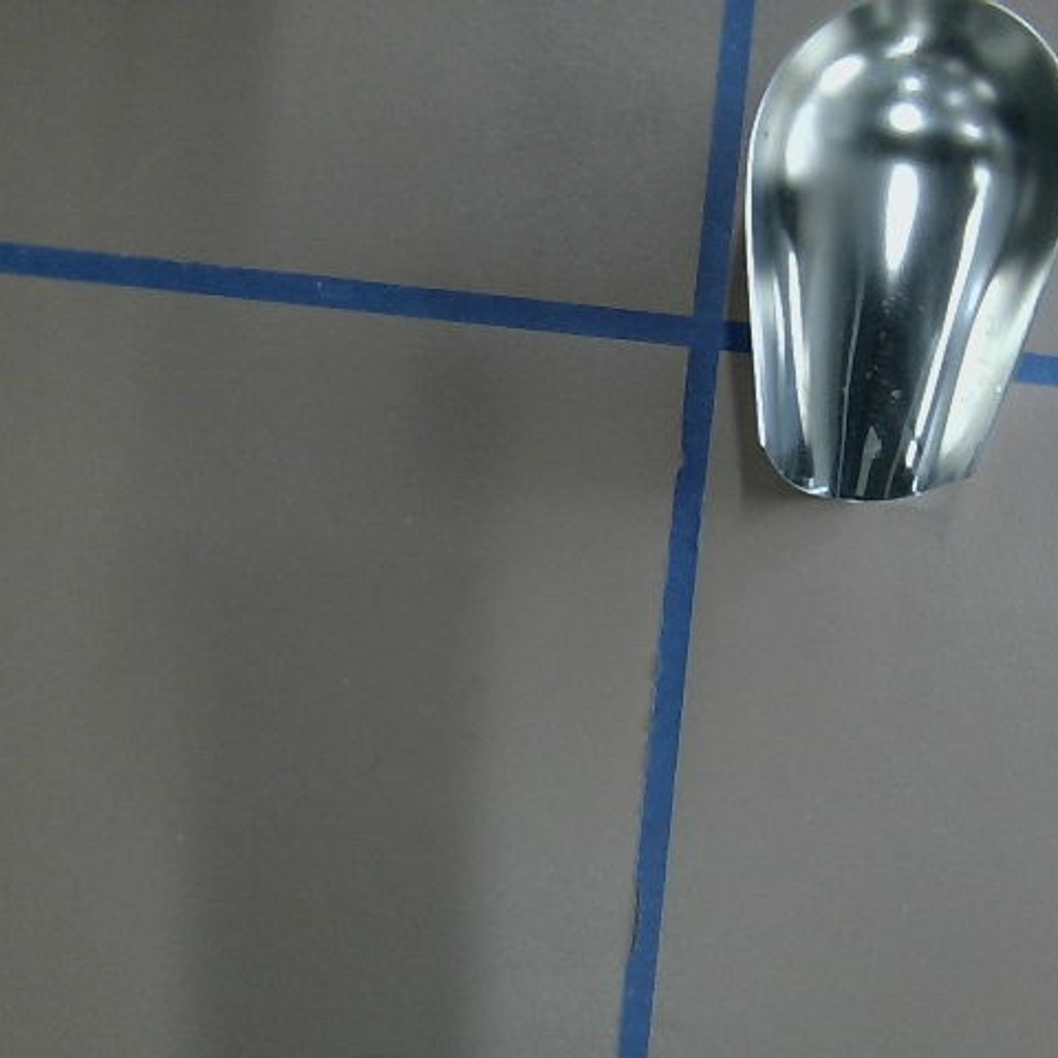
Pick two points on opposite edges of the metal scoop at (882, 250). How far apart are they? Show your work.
Physical size ~ 9.0 cm
Edge pixels: (750, 250), (1054, 250)
Size in the image = 1054 - 750 = 304 px
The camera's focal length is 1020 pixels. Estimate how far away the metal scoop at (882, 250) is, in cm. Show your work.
Distance = focal length * physical size / size in the image = 1020 * 9.0 / 304 = 30.2 cm
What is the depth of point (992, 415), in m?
0.310
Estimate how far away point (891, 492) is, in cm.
31.3
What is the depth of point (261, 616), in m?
0.326
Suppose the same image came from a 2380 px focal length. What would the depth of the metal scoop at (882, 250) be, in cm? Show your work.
Distance = focal length * physical size / size in the image = 2380 * 9.0 / 304 = 70.5 cm
